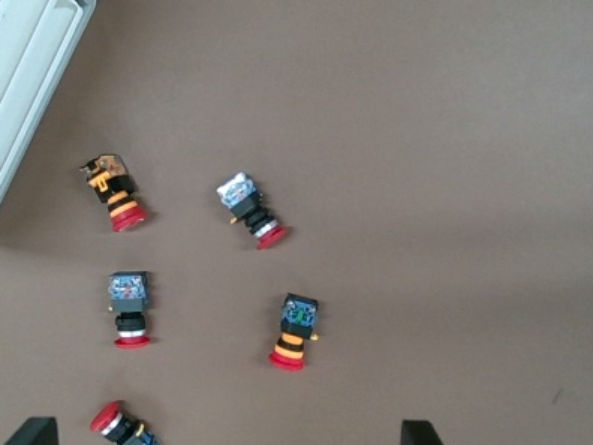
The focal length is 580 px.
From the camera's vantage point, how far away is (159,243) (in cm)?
61.2

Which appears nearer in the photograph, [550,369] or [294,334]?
[294,334]

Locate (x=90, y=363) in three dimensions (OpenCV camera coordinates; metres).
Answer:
(-0.226, 0.155, 0.622)

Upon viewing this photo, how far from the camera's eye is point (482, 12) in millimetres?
603

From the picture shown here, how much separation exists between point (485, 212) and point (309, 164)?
0.194m

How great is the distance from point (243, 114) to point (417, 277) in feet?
0.829

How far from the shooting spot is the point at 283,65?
0.599m

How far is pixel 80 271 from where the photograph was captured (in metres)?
0.611

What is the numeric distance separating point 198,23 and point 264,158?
0.499 ft

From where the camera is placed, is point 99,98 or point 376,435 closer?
point 99,98

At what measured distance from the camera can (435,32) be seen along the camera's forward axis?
1.978 feet

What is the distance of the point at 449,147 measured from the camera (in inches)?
24.26

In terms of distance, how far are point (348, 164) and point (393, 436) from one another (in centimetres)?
30.6

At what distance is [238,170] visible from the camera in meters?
0.608

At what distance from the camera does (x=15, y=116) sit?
546 millimetres

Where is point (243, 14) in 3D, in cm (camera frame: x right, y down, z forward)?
(-5.5, -21.2, 59.1)

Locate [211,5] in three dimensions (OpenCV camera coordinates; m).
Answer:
(-0.086, -0.220, 0.589)

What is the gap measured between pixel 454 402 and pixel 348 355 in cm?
13.0

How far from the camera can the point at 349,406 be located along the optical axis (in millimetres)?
641

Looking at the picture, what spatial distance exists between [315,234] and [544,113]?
0.269 metres

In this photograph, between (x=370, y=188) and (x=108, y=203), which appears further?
(x=370, y=188)
